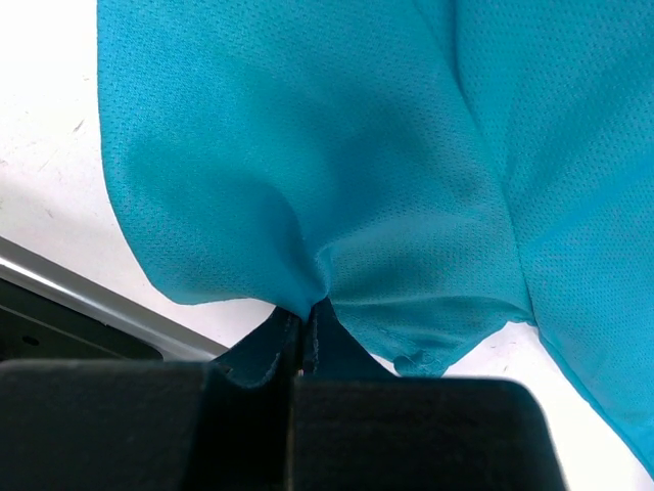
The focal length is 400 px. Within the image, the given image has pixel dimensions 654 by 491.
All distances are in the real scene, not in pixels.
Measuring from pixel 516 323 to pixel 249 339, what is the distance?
0.117m

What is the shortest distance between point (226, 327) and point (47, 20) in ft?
0.388

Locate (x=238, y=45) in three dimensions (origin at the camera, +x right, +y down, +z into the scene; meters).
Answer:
(-0.020, -0.047, 0.091)

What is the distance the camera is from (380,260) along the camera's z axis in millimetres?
133

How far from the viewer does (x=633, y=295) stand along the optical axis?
0.444 ft

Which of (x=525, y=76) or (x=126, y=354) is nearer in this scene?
(x=525, y=76)

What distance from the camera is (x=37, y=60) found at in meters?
0.099

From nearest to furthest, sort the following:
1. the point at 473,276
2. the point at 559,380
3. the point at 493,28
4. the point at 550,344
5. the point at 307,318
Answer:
the point at 493,28
the point at 307,318
the point at 473,276
the point at 550,344
the point at 559,380

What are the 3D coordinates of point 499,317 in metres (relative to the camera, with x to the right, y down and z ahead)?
(0.065, 0.026, 0.149)

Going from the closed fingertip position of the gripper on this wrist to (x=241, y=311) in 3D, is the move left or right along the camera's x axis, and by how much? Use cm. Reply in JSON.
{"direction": "left", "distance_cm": 2.8}

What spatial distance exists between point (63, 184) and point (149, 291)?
5.0cm

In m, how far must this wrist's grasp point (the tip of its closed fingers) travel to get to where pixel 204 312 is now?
0.046

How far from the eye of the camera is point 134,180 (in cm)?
11.1

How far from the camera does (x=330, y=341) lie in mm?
92

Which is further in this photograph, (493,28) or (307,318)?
(307,318)

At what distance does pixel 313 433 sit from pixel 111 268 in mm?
140

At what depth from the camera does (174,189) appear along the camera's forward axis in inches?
4.44

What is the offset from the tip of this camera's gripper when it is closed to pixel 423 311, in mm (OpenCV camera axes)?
(42, 6, 0)

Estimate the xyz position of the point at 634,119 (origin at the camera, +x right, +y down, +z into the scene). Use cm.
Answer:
(7.6, -3.2, 9.8)

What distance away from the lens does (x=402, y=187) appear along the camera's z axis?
0.113m

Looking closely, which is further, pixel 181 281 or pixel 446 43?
pixel 181 281

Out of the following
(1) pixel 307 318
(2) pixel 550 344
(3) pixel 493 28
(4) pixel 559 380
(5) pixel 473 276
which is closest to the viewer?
(3) pixel 493 28

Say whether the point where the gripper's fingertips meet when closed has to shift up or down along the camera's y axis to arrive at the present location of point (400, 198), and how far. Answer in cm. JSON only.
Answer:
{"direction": "up", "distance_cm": 3.2}

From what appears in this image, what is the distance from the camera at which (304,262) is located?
13.0 centimetres

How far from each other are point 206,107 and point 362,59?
0.040m

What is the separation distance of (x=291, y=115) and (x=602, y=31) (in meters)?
0.073

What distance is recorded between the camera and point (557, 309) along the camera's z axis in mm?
140
